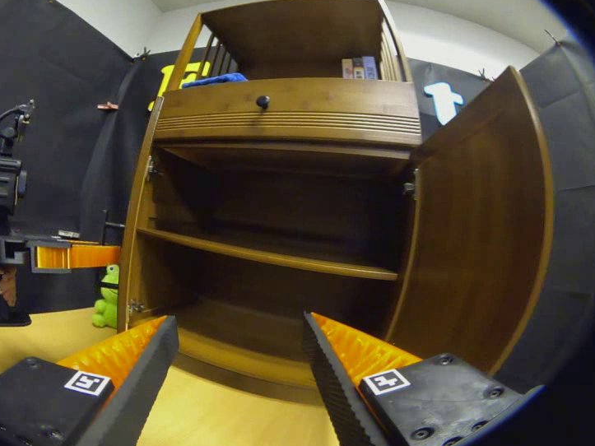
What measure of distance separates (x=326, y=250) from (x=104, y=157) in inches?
40.15

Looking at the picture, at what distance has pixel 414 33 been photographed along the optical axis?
1349 millimetres

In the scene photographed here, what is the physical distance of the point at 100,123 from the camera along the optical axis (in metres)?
0.893

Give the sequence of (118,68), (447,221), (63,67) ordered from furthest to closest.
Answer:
(118,68) → (63,67) → (447,221)

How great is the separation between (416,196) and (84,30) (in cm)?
151.7

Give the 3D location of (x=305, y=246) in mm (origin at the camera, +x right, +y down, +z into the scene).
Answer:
(26, 79, 778)

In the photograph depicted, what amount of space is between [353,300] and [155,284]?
0.593m

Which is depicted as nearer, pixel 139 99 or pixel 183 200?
pixel 183 200

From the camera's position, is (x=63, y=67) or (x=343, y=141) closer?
(x=343, y=141)

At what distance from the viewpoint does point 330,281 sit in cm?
81.3

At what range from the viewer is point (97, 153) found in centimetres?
88.6

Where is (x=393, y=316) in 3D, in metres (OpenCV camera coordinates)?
(0.161, 0.169, 0.382)

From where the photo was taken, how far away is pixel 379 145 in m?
0.418

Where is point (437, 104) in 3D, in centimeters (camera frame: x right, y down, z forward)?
(65.0, -55.1, 93.2)

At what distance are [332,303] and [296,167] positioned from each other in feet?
1.608

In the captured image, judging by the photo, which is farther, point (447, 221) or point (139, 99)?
point (139, 99)

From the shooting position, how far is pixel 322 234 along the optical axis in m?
0.799

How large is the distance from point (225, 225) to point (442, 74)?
4.229 ft

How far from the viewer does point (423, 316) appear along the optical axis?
11.89 inches

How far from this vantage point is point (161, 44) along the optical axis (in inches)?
60.93

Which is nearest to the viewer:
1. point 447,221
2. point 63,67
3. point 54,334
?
point 447,221

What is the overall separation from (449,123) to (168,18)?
2.864 meters

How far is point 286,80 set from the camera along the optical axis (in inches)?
18.21
